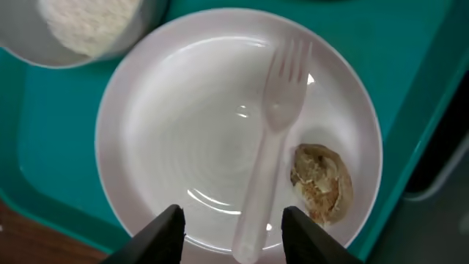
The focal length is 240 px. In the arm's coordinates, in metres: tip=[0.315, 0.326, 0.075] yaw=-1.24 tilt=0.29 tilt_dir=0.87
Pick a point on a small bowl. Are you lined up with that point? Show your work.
Small bowl: at (28, 40)
Where the gripper would land: (249, 160)
Offset right in the picture ≈ -0.146 m
Offset up in the picture ≈ 0.081 m
Picture right, in the arm's axes = (cos(yaw), sin(yaw)) = (cos(-1.24), sin(-1.24)) = (0.325, -0.946)
Picture up, in the arm's axes = (-sin(yaw), cos(yaw)) = (0.946, 0.325)
Move = offset right × picture right + offset up × picture up = -0.146 × (0.325, -0.946) + 0.081 × (0.946, 0.325) = (0.029, 0.164) m
Target = tip + move = (0.315, 0.326) + (0.029, 0.164) = (0.344, 0.490) m
Length of the move = √(0.029² + 0.164²) = 0.167 m
Lined up (within 0.02 m)? 0.167 ≥ 0.02, so no
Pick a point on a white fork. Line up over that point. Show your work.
White fork: at (287, 79)
Where the gripper would land: (249, 160)
Offset right in the picture ≈ 0.025 m
Offset up in the picture ≈ 0.056 m
Picture right, in the arm's axes = (cos(yaw), sin(yaw)) = (cos(-1.24), sin(-1.24)) = (0.325, -0.946)
Picture up, in the arm's axes = (-sin(yaw), cos(yaw)) = (0.946, 0.325)
Move = offset right × picture right + offset up × picture up = 0.025 × (0.325, -0.946) + 0.056 × (0.946, 0.325) = (0.061, -0.005) m
Target = tip + move = (0.315, 0.326) + (0.061, -0.005) = (0.376, 0.321) m
Length of the move = √(0.061² + (-0.005)²) = 0.061 m
Already lined up (within 0.02 m)? 0.061 ≥ 0.02, so no
